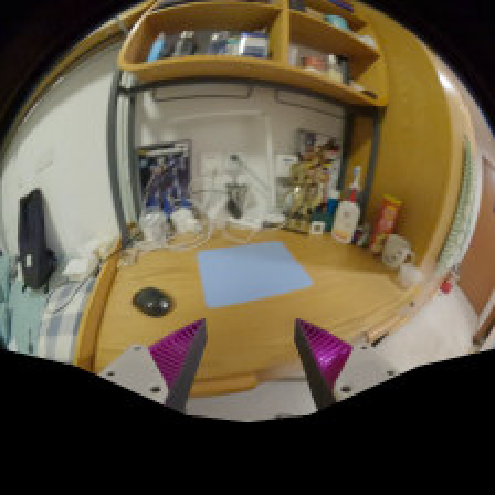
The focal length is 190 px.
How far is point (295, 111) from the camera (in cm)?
61.5
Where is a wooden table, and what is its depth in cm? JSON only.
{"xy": [332, 277], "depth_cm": 49.1}
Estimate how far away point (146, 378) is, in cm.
6.6
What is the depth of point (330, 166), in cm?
71.0
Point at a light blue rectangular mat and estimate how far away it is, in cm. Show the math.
Pixel: (250, 270)
Edges: (202, 280), (298, 264)
Size in the image = √((298 − 202)² + (280 − 264)²) = 97 px
Actual size ≈ 26.4 cm
Distance from the camera = focal length × actual size ÷ size in the image = 190 × 26.4 ÷ 97 = 51.7 cm
